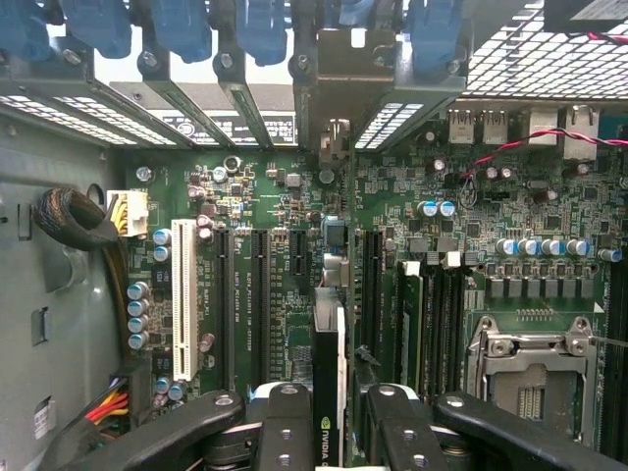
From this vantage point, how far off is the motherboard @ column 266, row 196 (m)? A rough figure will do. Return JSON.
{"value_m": 0.21}
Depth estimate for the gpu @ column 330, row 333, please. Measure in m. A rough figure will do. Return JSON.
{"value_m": 0.12}
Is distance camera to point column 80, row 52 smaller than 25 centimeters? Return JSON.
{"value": true}
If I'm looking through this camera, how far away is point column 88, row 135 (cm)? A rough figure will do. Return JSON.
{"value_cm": 17}
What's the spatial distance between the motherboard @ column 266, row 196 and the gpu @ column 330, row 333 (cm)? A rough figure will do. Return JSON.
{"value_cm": 11}
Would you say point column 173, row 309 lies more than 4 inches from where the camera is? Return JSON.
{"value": true}
